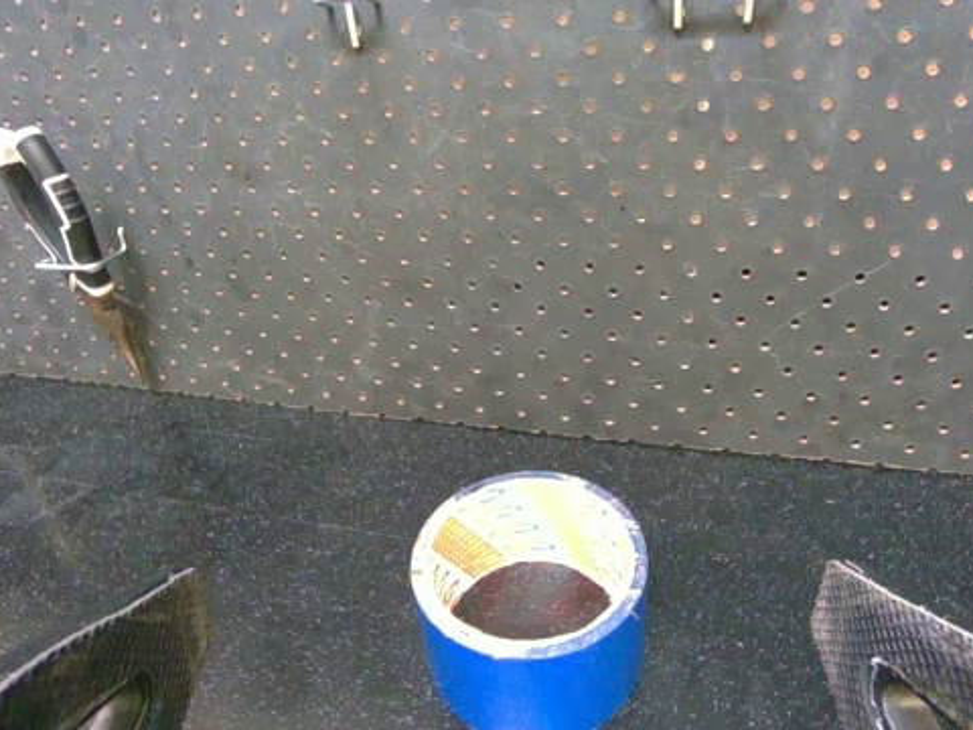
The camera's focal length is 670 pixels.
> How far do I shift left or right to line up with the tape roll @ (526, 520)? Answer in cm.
Right 0.3 centimetres
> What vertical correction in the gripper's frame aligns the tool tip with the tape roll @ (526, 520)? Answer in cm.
Down 12.3 centimetres
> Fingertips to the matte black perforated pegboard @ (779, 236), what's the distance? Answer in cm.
26.9 centimetres
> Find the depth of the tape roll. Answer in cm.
29.3 centimetres
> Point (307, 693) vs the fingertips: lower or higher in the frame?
Lower
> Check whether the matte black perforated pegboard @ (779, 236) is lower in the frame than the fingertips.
No
